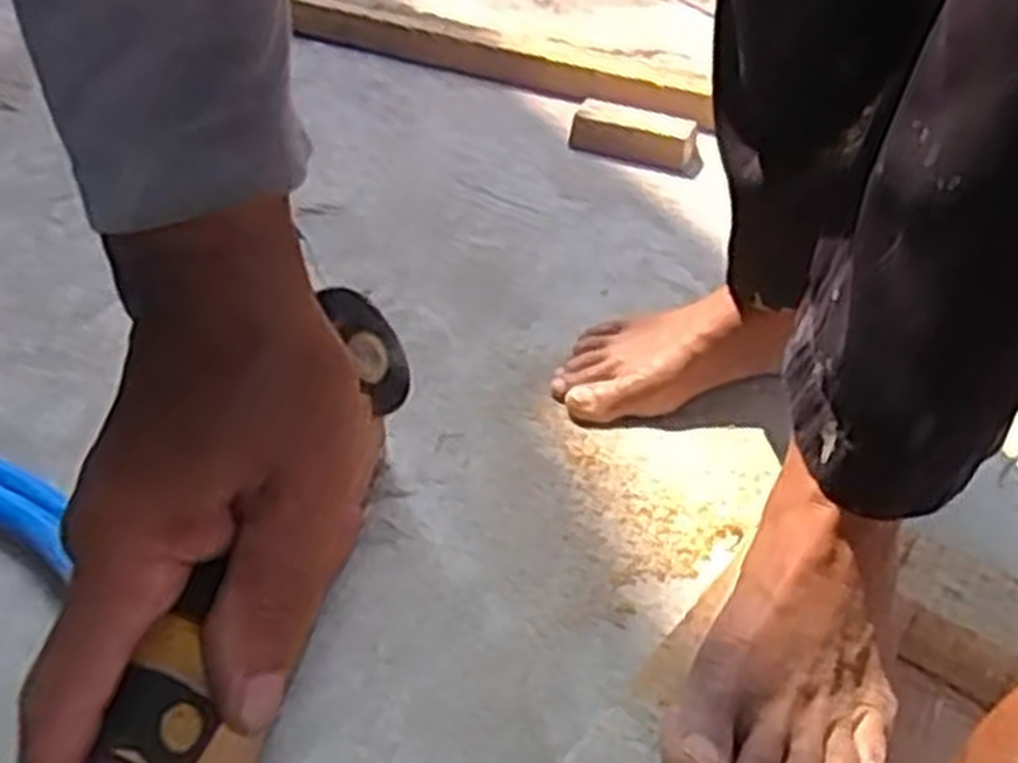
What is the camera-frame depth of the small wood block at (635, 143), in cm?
107.1
